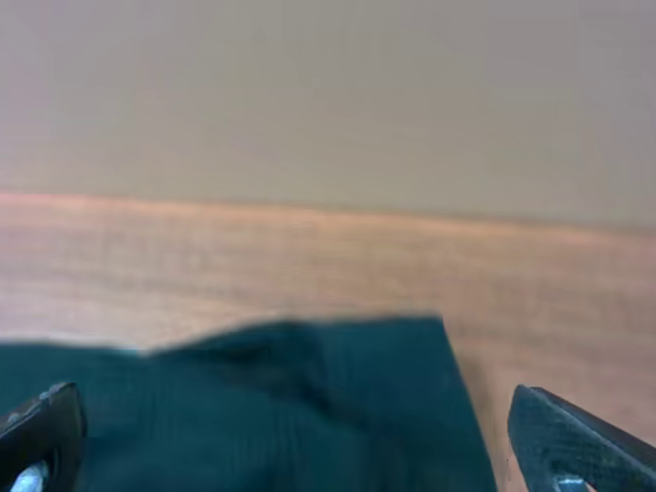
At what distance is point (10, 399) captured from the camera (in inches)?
8.33

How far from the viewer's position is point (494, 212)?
0.946 feet

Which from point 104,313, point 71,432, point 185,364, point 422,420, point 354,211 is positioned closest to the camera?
point 71,432

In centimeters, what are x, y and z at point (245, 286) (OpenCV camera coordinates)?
(-4.9, 2.4, 26.3)

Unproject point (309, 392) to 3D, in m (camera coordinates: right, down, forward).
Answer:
(-0.009, 0.068, 0.206)

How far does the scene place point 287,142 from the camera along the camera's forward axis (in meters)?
0.28

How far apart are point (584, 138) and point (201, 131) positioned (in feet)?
0.74

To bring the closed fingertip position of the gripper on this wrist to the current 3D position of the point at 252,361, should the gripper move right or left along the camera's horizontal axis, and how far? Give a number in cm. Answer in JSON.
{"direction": "left", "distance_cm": 3.4}

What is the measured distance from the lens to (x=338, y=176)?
294 mm

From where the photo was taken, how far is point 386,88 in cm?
24.5

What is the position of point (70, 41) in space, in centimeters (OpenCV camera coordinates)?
(-15.8, -12.5, 26.2)

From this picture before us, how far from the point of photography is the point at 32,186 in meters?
0.36

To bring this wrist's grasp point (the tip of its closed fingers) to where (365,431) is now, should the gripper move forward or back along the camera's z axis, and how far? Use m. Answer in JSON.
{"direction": "forward", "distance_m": 0.096}

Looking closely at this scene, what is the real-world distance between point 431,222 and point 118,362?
206mm

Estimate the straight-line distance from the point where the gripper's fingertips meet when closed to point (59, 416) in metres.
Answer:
0.05

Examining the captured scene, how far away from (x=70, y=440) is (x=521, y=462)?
92mm

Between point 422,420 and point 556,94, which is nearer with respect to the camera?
point 422,420

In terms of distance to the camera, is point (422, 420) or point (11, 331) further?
point (11, 331)

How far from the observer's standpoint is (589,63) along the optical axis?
0.711 ft

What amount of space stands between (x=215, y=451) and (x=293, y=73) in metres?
0.20

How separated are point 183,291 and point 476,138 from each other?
193 millimetres

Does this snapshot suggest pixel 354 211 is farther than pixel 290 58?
Yes

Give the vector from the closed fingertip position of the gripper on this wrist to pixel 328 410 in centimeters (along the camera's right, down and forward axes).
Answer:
(0.5, 3.9, 10.4)

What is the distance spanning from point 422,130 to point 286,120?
0.270ft

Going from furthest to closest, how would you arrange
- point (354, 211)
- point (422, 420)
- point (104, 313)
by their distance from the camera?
1. point (354, 211)
2. point (104, 313)
3. point (422, 420)

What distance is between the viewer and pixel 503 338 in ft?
0.74

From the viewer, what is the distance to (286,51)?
241 mm
